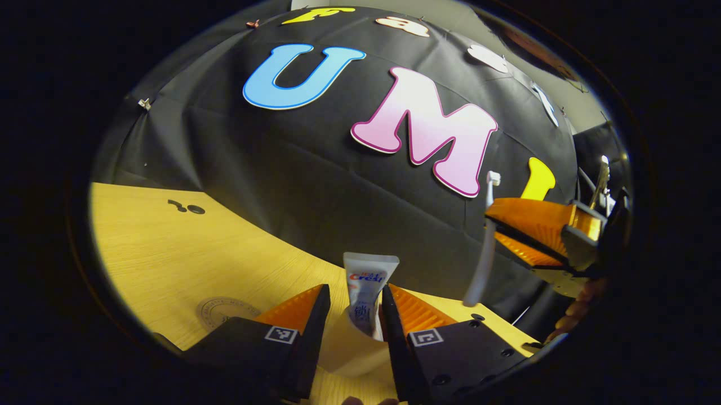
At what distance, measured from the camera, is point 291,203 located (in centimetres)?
43.9

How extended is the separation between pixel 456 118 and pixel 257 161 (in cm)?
54.0

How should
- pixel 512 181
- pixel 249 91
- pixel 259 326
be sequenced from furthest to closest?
pixel 512 181
pixel 249 91
pixel 259 326

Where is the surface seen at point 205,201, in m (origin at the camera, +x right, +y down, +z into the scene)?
(-0.487, -0.018, 0.418)

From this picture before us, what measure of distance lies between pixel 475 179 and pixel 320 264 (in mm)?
480

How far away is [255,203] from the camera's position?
0.450 meters

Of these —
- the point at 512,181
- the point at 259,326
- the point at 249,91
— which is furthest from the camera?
the point at 512,181

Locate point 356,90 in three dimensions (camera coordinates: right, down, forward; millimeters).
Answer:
(-9, -327, 359)

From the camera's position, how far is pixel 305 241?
471mm

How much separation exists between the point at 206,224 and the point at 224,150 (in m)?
0.260

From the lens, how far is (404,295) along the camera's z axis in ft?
0.398

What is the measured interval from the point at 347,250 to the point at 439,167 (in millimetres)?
332

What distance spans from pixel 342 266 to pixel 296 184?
286mm

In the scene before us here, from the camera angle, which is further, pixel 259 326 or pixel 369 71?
pixel 369 71

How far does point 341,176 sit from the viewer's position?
41.1cm

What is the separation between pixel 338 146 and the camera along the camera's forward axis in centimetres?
39.2

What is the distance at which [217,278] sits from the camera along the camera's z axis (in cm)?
19.0

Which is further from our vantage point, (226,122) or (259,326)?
(226,122)

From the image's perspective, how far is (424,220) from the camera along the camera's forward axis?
0.421m

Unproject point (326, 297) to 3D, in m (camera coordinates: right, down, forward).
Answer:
(-0.025, 0.078, 0.120)

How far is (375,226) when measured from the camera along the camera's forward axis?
43.6 centimetres

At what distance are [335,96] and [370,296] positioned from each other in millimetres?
461
